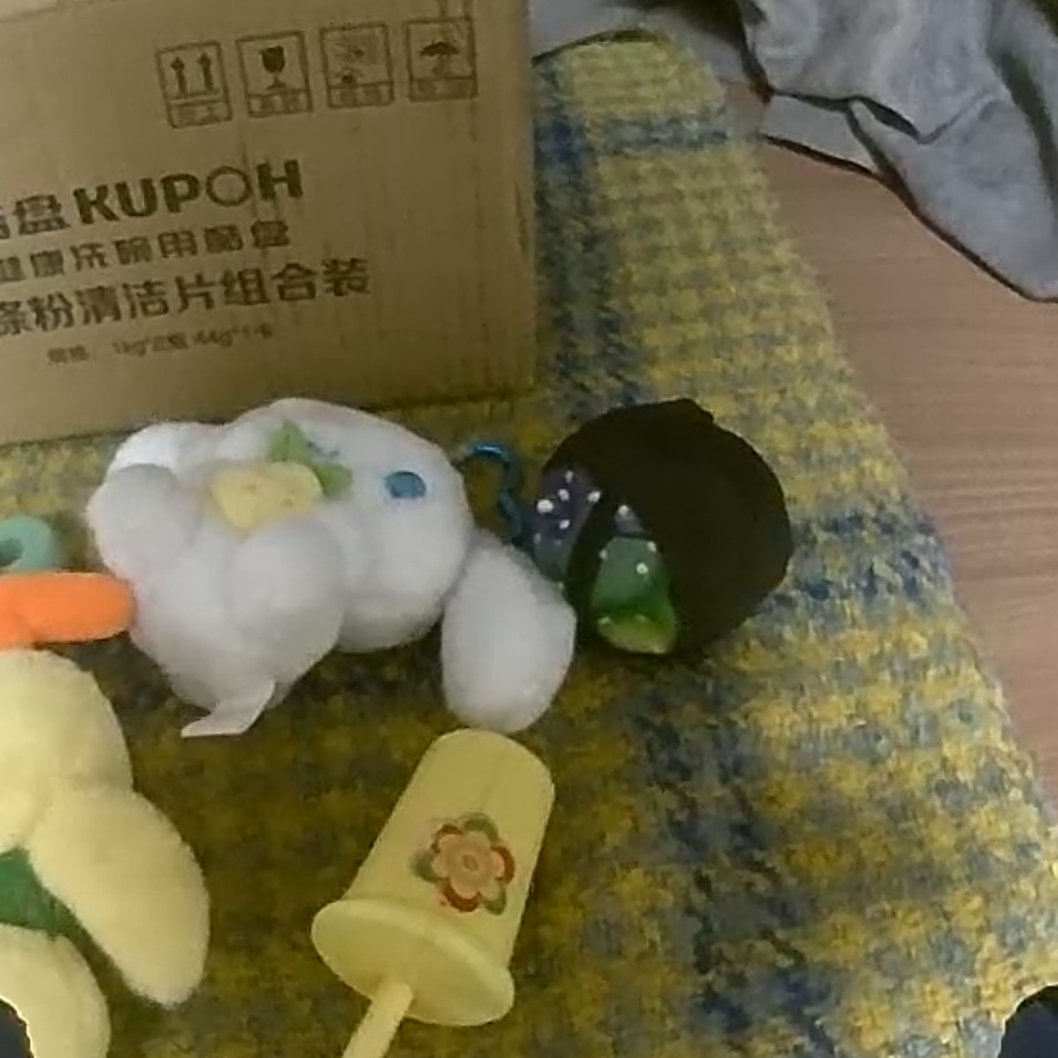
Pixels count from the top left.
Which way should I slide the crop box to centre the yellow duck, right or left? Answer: Left
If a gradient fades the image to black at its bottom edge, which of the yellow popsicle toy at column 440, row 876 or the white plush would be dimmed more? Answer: The yellow popsicle toy
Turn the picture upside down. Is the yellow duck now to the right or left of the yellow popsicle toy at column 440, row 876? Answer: Right
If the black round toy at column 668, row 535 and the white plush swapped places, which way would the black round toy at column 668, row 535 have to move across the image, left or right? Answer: Left
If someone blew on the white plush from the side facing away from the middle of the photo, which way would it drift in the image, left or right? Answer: Right
